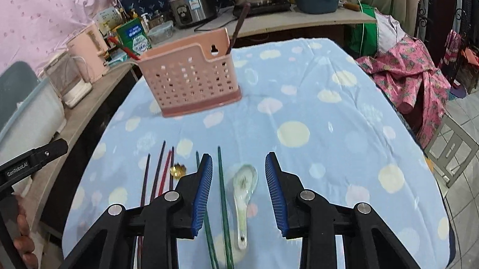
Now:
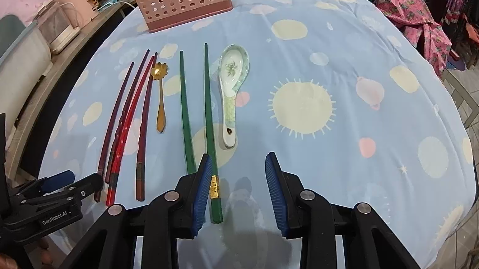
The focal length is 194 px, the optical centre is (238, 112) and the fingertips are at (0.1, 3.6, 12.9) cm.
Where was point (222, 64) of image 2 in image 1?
[235, 180]
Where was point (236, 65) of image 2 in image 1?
[247, 180]
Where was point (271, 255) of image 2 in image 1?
out of view
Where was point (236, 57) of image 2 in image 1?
[247, 173]
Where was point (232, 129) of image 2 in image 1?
[244, 236]
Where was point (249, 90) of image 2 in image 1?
[257, 201]
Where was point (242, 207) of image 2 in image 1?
out of view
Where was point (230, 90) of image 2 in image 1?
[242, 203]
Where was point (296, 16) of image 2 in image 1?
[300, 115]
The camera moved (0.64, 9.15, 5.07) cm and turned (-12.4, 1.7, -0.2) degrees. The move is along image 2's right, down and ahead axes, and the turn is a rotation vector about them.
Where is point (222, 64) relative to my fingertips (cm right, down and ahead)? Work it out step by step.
Match in image 1: (235, 180)
Lens distortion: small
Corrected for the turn = (235, 180) rotated by (12.4, -1.7, 0.2) degrees = (229, 136)
Disparity in y = 136 − 64 = 72 px
Pixels from centre = 136 − 112 = 24 px
Depth = (focal length × move down − pixels from centre × move ahead) ÷ disparity = (194 × 9.15 − 24 × 5.07) ÷ 72 = (1775.1 − 121.68) ÷ 72 = 1653.42 ÷ 72 = 23.0 cm
Right of the camera = (x − centre x) × depth ÷ focal length = (222 − 238) × 23.0 ÷ 194 = -1.9 cm
Down from the camera = (y − centre y) × depth ÷ focal length = (64 − 112) × 23.0 ÷ 194 = -5.7 cm
From the fingertips = (right, down, depth) − fingertips = (-1.9, -5.7, 23.0) − (0.1, 3.6, 12.9) = (-2.0, -9.3, 10.1) cm
Between the fingers? no
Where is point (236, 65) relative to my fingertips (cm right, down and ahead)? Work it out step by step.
Match in image 1: (247, 180)
Lens distortion: small
Corrected for the turn = (247, 180) rotated by (12.4, -1.7, 0.2) degrees = (241, 136)
Disparity in y = 136 − 65 = 71 px
Pixels from centre = 136 − 112 = 24 px
Depth = (focal length × move down − pixels from centre × move ahead) ÷ disparity = (194 × 9.15 − 24 × 5.07) ÷ 71 = (1775.1 − 121.68) ÷ 71 = 1653.42 ÷ 71 = 23.3 cm
Right of the camera = (x − centre x) × depth ÷ focal length = (236 − 238) × 23.3 ÷ 194 = -0.2 cm
Down from the camera = (y − centre y) × depth ÷ focal length = (65 − 112) × 23.3 ÷ 194 = -5.6 cm
From the fingertips = (right, down, depth) − fingertips = (-0.2, -5.6, 23.3) − (0.1, 3.6, 12.9) = (-0.3, -9.2, 10.4) cm
Between the fingers? no
